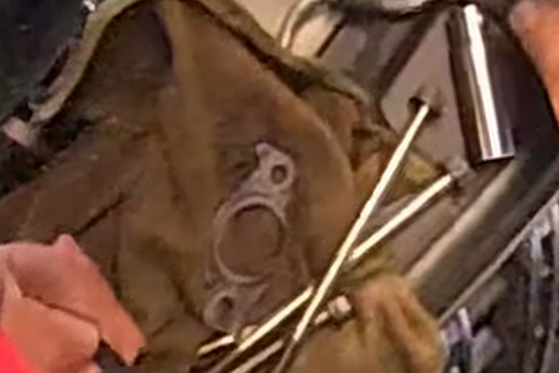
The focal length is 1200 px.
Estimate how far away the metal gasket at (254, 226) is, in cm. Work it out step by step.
Edges: (269, 142), (222, 333)
Physical size ≈ 7.8 cm
Apparent size = √((269 − 222)² + (333 − 142)²) = 197 px
Depth = focal length × physical size / apparent size = 1200 × 7.8 / 197 = 47.5 cm
